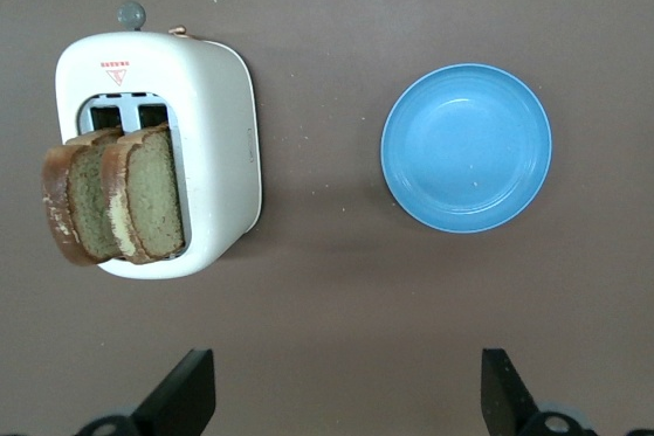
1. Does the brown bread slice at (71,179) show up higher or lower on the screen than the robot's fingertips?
Higher
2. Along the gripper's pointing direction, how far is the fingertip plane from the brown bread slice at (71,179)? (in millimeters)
174 mm
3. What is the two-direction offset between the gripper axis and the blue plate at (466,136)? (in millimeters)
114 mm right and 91 mm up
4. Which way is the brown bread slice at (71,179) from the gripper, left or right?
Left
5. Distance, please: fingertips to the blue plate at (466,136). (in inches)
16.2 in
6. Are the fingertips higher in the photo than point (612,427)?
Yes
